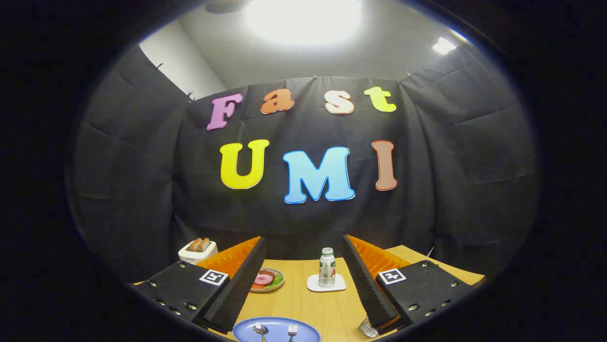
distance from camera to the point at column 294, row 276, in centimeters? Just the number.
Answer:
49.6
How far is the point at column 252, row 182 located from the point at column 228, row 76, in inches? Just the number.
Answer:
66.9
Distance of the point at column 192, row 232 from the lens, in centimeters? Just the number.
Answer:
78.7
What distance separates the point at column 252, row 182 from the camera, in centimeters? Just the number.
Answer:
82.1
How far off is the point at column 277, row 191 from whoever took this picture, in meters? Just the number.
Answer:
0.797
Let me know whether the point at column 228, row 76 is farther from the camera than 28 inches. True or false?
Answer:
True.
